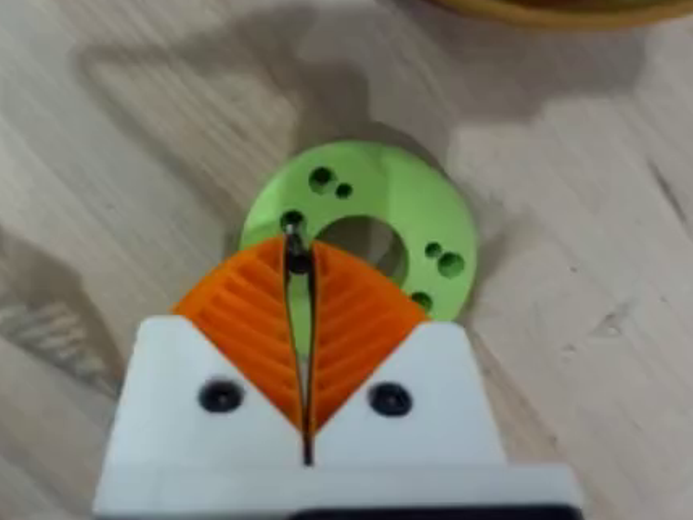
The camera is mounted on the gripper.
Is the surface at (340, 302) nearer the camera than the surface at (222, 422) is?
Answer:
no
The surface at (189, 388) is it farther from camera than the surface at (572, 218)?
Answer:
no
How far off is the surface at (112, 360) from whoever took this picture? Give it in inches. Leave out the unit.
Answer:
9.8
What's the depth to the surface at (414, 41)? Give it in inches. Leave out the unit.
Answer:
8.5
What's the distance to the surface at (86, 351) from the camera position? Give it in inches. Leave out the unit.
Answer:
9.7
